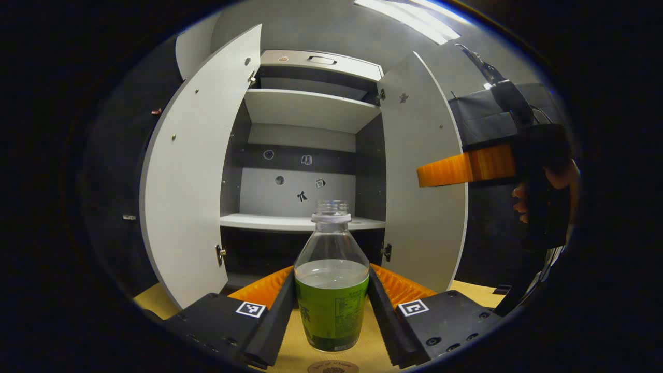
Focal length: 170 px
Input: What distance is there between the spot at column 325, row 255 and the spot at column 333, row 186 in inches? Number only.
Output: 24.3
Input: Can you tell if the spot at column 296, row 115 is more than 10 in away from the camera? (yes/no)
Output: Yes
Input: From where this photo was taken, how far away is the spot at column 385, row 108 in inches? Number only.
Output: 19.2
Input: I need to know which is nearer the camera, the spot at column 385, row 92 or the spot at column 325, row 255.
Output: spot at column 325, row 255
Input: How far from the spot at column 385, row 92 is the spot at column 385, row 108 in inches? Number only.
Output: 2.9
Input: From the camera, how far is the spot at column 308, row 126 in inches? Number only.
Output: 27.7
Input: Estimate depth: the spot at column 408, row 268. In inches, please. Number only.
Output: 13.9
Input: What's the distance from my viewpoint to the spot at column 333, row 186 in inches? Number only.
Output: 28.5
